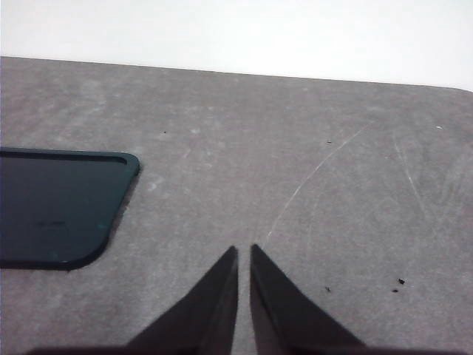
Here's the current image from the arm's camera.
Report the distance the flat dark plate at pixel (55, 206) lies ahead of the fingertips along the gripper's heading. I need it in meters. Roughly 0.171 meters.
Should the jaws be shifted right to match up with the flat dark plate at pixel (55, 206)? no
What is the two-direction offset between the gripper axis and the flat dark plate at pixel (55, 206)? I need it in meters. Left 0.171 meters, down 0.064 meters.
